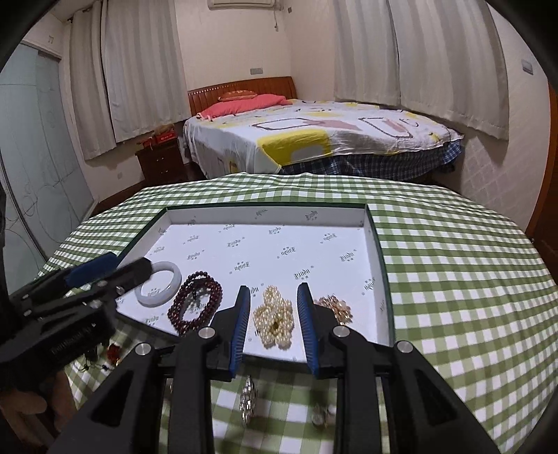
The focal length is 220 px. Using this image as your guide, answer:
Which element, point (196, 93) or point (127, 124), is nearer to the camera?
point (127, 124)

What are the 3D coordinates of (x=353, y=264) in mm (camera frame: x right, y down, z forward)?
(92, 29, 232)

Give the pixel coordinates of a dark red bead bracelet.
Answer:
(195, 300)

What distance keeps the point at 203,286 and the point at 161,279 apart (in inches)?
2.80

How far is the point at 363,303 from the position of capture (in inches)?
7.43

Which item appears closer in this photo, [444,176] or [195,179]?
[444,176]

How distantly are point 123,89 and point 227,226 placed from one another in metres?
2.415

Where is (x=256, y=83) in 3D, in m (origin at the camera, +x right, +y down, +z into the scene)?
(-0.192, -1.923, 2.139)

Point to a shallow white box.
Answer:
[264, 212]

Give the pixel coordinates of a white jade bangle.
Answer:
[174,276]

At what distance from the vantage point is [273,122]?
75.6 centimetres

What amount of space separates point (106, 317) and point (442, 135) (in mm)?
1427

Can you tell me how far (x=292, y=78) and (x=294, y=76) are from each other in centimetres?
5.8

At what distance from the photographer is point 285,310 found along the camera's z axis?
0.181 meters

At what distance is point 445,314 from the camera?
0.155m

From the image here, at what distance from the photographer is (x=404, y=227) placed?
0.892 ft

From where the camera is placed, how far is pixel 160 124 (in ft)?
6.177

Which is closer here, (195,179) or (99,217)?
(99,217)

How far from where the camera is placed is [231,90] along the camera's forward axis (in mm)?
2055

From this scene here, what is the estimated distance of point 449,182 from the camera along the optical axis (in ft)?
3.750

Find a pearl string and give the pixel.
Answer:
[273,317]
